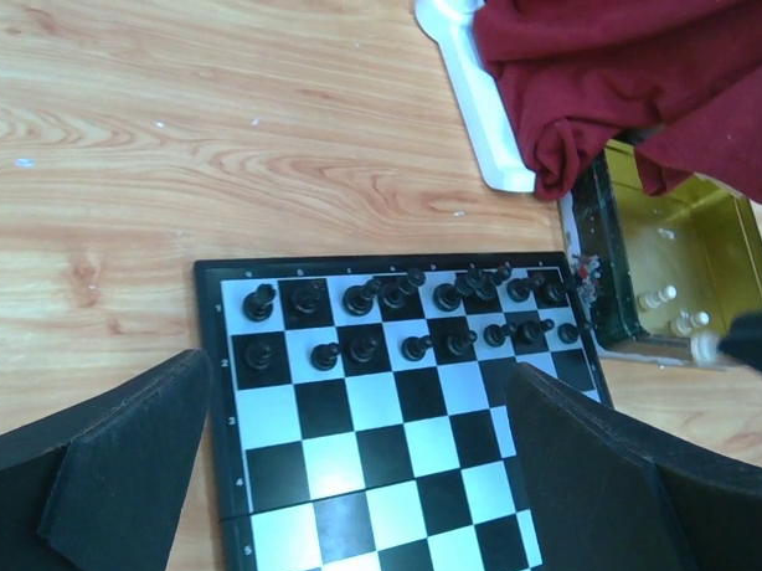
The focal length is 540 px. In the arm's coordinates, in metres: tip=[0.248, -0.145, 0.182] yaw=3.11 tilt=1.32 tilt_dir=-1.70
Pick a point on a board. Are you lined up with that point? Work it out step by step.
Board: at (372, 483)
Where the gripper would land if lowered vertically: (250, 451)
Error right in the image ≈ 0.069 m
Error up in the image ≈ -0.012 m
Image right, in the arm's axes = (cos(yaw), sin(yaw)) = (cos(3.11), sin(3.11)) = (-1.000, 0.032)
Image up, in the arm's axes = (-sin(yaw), cos(yaw)) = (-0.032, -1.000)
Move = error right × image right + error up × image up = 0.069 × (-1.000, 0.032) + (-0.012) × (-0.032, -1.000) = (-0.069, 0.014) m
New position = tip + move = (0.248, -0.145) + (-0.069, 0.014) = (0.179, -0.131) m
Distance to move = √((-0.069)² + 0.014²) = 0.070 m
Lined up (within 0.02 m)? 0.070 ≥ 0.02, so no
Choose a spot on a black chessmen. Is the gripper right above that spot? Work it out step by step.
Black chessmen: at (258, 301)
Where the gripper would land if lowered vertically: (250, 451)
Error right in the image ≈ -0.007 m
Error up in the image ≈ 0.076 m
Image right, in the arm's axes = (cos(yaw), sin(yaw)) = (cos(3.11), sin(3.11)) = (-1.000, 0.032)
Image up, in the arm's axes = (-sin(yaw), cos(yaw)) = (-0.032, -1.000)
Move = error right × image right + error up × image up = -0.007 × (-1.000, 0.032) + 0.076 × (-0.032, -1.000) = (0.005, -0.076) m
New position = tip + move = (0.248, -0.145) + (0.005, -0.076) = (0.253, -0.221) m
Distance to move = √(0.005² + (-0.076)²) = 0.076 m
Lined up (within 0.02 m)? 0.076 ≥ 0.02, so no
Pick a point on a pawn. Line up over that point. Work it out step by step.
Pawn: at (653, 298)
Where the gripper would land if lowered vertically: (250, 451)
Error right in the image ≈ 0.320 m
Error up in the image ≈ 0.149 m
Image right, in the arm's axes = (cos(yaw), sin(yaw)) = (cos(3.11), sin(3.11)) = (-1.000, 0.032)
Image up, in the arm's axes = (-sin(yaw), cos(yaw)) = (-0.032, -1.000)
Move = error right × image right + error up × image up = 0.320 × (-1.000, 0.032) + 0.149 × (-0.032, -1.000) = (-0.325, -0.139) m
New position = tip + move = (0.248, -0.145) + (-0.325, -0.139) = (-0.077, -0.284) m
Distance to move = √((-0.325)² + (-0.139)²) = 0.353 m
Lined up to begin with (within 0.02 m)? 0.353 ≥ 0.02, so no
